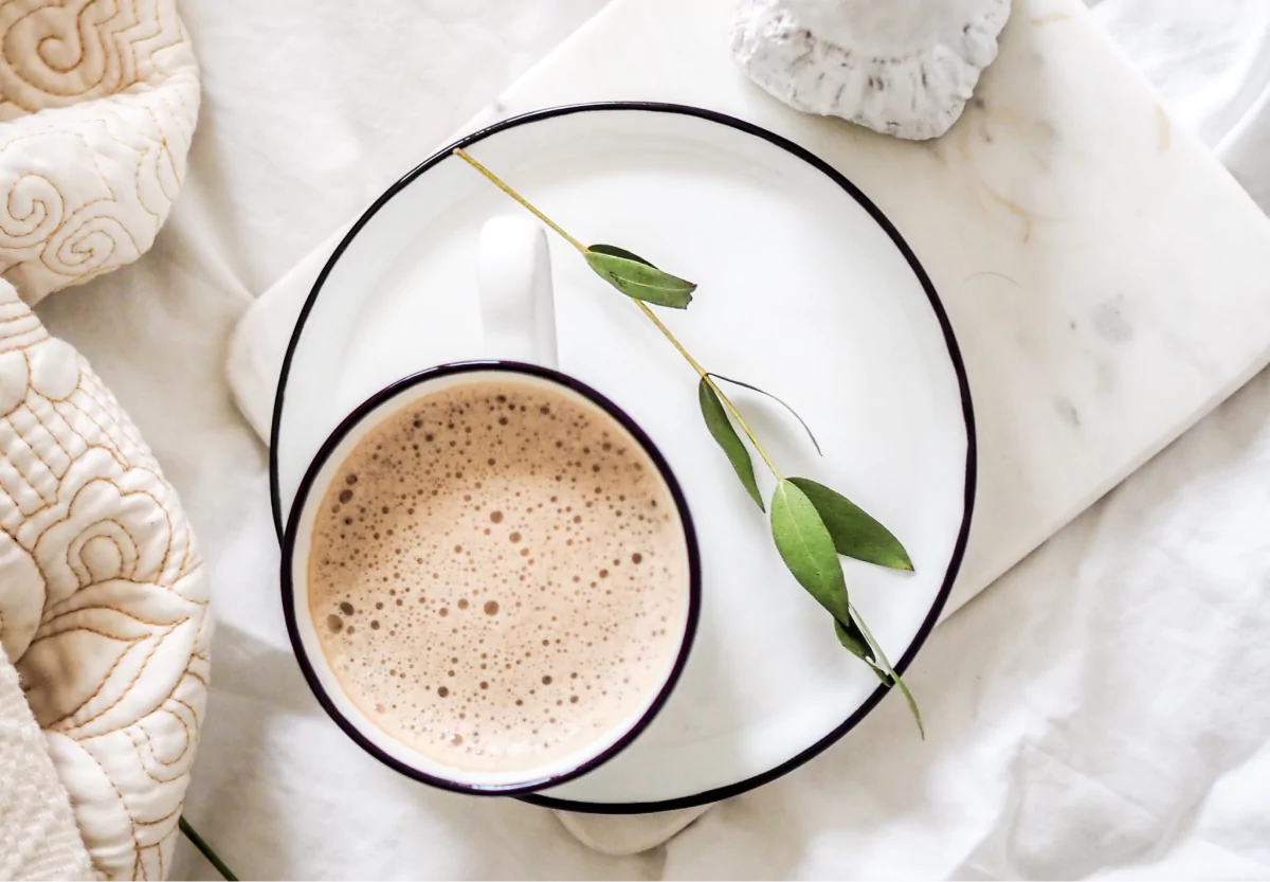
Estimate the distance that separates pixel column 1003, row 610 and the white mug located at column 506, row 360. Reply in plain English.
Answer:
Straight-line distance, pixel column 1003, row 610 to the white mug located at column 506, row 360: 14.8 centimetres.
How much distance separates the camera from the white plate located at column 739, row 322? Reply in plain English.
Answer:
From the viewpoint of this photo, the white plate located at column 739, row 322 is 35.6 centimetres away.
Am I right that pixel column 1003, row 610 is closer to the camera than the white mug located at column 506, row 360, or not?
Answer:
no
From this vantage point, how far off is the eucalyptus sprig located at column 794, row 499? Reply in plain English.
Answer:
Looking through the camera, the eucalyptus sprig located at column 794, row 499 is about 32.7 centimetres away.
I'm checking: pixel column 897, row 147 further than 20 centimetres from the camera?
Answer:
yes
